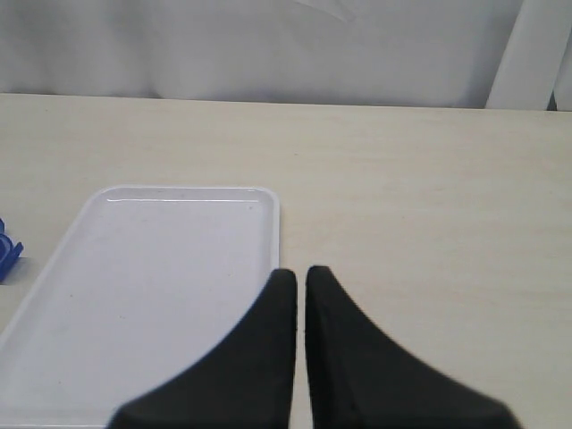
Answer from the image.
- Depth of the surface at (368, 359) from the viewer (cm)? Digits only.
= 7.1
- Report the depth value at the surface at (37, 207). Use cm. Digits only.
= 46.3
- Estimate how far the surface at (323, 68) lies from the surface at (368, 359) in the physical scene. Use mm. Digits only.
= 656
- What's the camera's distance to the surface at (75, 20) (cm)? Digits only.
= 64.9
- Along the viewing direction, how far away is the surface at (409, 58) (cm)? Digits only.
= 67.3
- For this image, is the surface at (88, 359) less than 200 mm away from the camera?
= no
